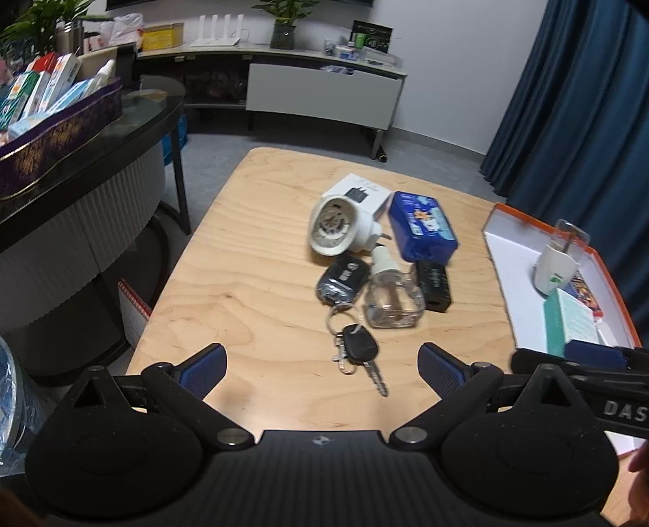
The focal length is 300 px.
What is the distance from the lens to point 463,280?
297mm

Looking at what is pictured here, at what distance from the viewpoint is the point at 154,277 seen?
2.102 ft

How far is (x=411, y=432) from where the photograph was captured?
62 millimetres

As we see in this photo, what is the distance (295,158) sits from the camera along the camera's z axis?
40.5cm

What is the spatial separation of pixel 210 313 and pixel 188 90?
1275 millimetres

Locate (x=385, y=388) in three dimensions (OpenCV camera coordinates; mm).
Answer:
(43, 79, 202)

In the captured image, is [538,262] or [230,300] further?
[538,262]

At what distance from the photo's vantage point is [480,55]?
1.10 meters

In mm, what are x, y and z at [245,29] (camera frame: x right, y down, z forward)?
(-378, -1183, 1045)

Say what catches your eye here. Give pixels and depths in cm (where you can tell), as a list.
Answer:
- glass bottle (392,300)
- car key (359,349): 21.3 cm

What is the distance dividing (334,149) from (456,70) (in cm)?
82.7

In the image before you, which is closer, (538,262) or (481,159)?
(538,262)

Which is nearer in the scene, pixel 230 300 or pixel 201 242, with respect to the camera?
pixel 230 300

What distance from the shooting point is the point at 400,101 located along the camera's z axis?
1402mm

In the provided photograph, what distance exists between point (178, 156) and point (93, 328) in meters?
0.44

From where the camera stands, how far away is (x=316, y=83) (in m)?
0.97

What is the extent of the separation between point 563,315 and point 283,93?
3.728ft

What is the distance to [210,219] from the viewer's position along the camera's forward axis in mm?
288
